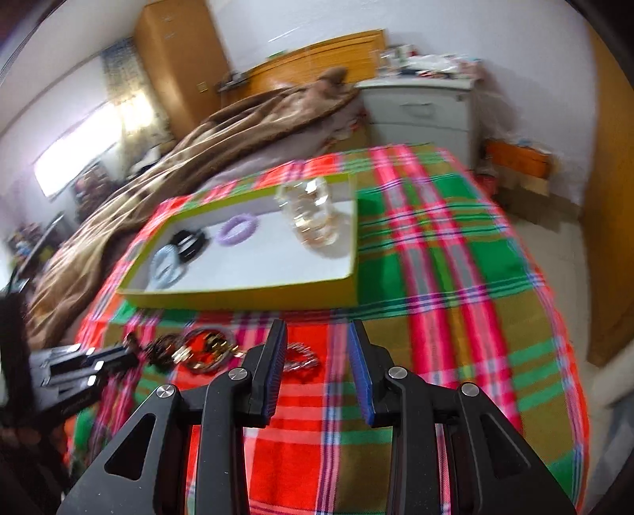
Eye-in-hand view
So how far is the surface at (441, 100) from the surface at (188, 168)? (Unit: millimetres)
777

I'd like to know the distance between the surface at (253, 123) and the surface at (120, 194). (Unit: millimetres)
974

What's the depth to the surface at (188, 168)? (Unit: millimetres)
564

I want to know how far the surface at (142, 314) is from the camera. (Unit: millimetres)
229

